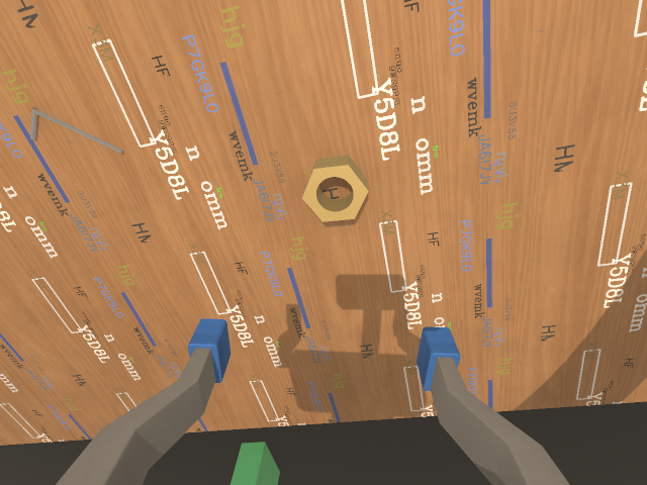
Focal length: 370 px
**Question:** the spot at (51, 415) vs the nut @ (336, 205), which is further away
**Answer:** the spot at (51, 415)

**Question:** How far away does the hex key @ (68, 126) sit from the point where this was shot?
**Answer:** 25.6cm

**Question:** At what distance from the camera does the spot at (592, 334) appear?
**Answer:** 31.4cm

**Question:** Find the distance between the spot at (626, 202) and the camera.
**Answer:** 25.5cm

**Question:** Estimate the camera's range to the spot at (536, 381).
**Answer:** 34.7cm

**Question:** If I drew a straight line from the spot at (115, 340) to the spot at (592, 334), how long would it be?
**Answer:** 43.3cm

